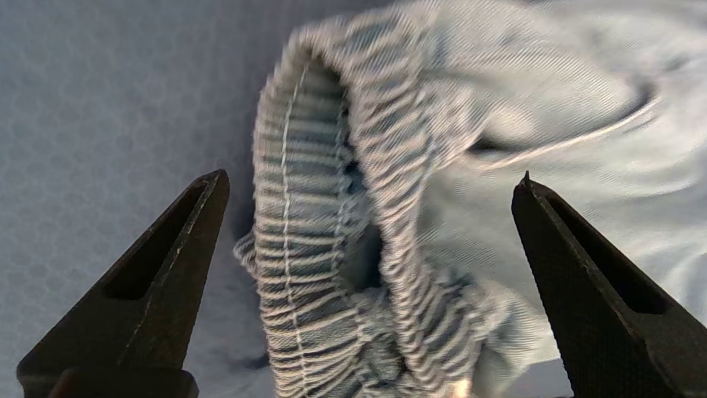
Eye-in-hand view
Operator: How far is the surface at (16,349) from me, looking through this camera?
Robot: Estimated at 15.9 centimetres.
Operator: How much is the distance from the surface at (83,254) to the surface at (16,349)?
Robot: Approximately 5.1 centimetres.
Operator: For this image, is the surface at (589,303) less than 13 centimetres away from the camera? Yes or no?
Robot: Yes
